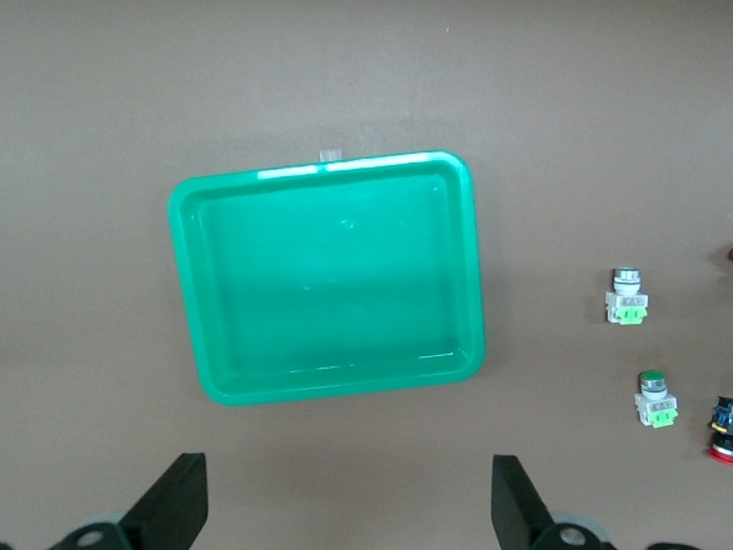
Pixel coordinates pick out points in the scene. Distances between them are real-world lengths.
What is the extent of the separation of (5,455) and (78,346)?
0.18 meters

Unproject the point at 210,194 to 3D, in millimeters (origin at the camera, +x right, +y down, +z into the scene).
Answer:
(-171, -89, 539)

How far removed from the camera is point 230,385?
57.6 cm

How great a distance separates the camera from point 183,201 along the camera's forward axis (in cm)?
52.9

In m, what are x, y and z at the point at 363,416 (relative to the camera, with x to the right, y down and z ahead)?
(-0.004, 0.176, 0.598)

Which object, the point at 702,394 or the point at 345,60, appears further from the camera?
the point at 702,394

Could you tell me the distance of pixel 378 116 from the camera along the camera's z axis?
540mm

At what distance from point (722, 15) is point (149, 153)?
2.128ft

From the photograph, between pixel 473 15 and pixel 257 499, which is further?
pixel 257 499

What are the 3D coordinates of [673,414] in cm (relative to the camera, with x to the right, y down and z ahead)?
(37.1, 16.9, 56.7)

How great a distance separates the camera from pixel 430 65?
0.53m

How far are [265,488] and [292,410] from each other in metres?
0.11

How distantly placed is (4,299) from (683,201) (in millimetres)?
805

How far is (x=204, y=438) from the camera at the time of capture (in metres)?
0.60

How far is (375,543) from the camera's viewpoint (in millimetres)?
627

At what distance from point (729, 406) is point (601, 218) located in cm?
28.6

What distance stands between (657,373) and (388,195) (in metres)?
0.39

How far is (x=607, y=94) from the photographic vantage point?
1.750ft

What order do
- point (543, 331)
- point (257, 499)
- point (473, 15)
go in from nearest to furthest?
point (473, 15), point (543, 331), point (257, 499)

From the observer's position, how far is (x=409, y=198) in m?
0.55

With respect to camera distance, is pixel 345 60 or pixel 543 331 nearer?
pixel 345 60

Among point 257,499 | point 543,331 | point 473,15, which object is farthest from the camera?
point 257,499

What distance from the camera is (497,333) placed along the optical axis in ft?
1.90
